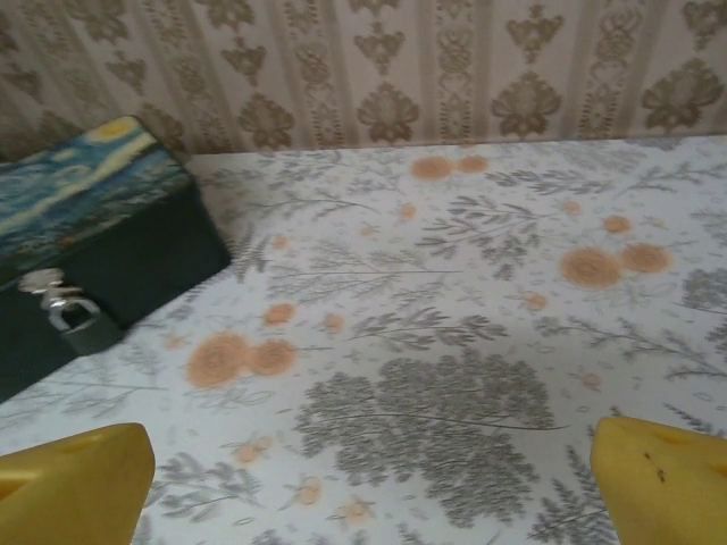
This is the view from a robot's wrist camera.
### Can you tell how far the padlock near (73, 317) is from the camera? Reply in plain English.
It's about 0.317 m away.

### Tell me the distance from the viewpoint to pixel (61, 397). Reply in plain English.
Around 0.319 m.

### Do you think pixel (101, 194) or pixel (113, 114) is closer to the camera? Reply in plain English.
I'd say pixel (101, 194).

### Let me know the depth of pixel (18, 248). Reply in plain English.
Estimated at 0.306 m.

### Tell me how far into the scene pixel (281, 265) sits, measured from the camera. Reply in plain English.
I'd say 0.380 m.

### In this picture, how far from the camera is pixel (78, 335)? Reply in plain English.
The camera is 0.320 m from pixel (78, 335).

